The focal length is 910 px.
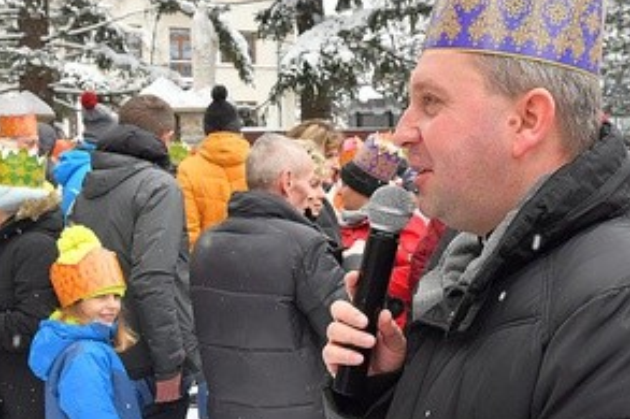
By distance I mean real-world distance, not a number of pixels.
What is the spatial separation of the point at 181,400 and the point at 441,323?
310cm

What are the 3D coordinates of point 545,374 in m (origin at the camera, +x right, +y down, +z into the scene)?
(0.32, 0.23, 1.27)

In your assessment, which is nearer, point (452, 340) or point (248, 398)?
point (452, 340)

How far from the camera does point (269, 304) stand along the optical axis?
370 centimetres

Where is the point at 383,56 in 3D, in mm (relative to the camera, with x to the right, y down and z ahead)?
(1023, -2298, 14182)

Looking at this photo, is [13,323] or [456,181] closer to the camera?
[456,181]

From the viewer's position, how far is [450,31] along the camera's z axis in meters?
1.54

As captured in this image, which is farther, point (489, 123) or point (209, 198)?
point (209, 198)

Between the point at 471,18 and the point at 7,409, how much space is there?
3.75m

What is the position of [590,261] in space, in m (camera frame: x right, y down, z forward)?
(0.39, 0.08, 1.34)

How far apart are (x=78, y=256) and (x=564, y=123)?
8.55 ft

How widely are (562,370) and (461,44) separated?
555 mm

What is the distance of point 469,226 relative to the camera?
1.53 metres

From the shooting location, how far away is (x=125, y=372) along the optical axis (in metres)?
3.96

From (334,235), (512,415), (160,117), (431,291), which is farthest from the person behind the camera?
(334,235)

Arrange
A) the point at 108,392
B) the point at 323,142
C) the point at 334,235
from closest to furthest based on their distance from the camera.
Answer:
the point at 108,392 < the point at 334,235 < the point at 323,142

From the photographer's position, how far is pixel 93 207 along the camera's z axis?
15.0 feet

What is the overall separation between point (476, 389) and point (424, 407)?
0.35ft

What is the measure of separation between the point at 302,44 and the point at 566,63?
12.3 meters

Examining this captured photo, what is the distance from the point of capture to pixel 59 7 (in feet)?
46.3

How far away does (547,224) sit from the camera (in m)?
1.38

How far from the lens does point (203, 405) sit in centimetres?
645

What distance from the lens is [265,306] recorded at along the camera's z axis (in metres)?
3.70
